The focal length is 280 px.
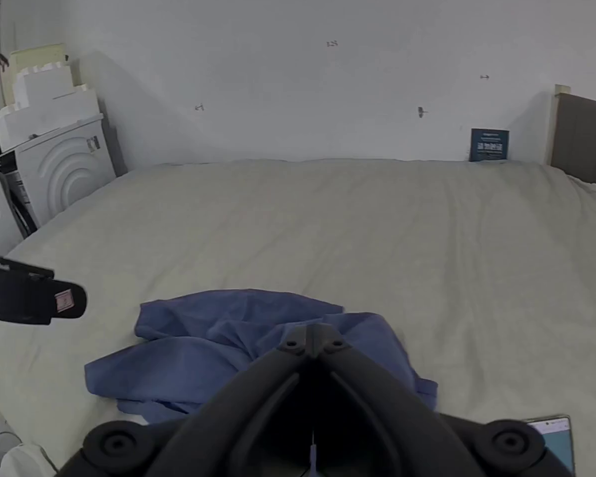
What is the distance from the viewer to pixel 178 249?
24.31 inches

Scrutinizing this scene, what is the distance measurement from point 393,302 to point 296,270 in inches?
7.19

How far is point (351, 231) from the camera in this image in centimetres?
60.7

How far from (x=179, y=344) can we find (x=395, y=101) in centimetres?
107.2

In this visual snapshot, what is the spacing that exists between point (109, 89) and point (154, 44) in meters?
0.429

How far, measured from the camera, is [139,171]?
1249 mm

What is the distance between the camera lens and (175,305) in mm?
431

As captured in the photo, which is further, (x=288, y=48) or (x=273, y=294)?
(x=288, y=48)

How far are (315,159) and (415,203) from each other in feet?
2.013

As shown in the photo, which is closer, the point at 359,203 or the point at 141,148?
the point at 359,203

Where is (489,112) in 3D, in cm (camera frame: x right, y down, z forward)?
(77.3, -49.3, 88.7)

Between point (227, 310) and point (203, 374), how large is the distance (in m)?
0.118

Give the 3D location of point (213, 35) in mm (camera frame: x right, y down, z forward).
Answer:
(-383, -871, 986)

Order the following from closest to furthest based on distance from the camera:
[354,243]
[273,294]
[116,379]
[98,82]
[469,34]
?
[116,379] → [273,294] → [354,243] → [469,34] → [98,82]

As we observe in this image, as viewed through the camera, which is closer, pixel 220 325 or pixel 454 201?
pixel 220 325

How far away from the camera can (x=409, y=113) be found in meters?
0.988

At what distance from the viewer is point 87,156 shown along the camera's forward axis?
1.161 meters

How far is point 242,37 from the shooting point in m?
0.971

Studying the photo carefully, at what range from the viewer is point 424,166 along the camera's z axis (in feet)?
2.977

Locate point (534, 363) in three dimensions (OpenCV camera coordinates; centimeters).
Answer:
(31.6, 18.0, 27.3)

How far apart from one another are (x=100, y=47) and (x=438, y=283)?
189.6 centimetres

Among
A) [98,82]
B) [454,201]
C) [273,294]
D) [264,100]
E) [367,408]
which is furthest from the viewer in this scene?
[98,82]

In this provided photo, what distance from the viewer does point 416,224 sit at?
1.952 ft
